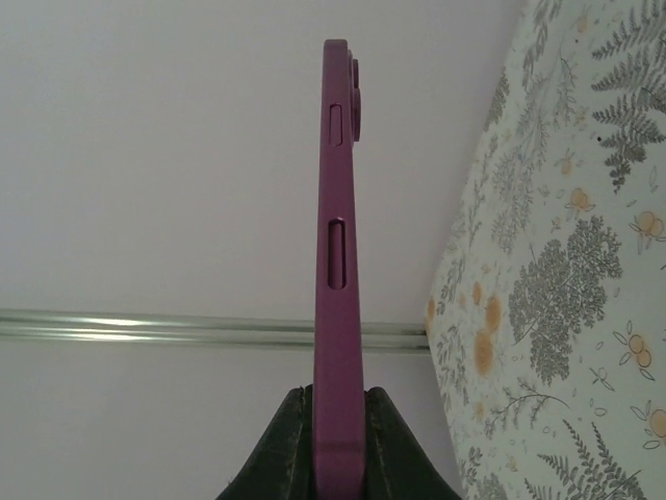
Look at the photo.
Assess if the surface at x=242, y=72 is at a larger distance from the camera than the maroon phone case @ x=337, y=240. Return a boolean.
True
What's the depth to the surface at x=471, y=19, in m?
0.376 meters
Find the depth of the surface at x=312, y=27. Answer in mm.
375 millimeters
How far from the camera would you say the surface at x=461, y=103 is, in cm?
42.5 centimeters
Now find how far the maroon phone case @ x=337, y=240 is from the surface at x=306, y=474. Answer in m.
0.045 meters
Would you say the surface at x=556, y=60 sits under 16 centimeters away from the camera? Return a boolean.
False
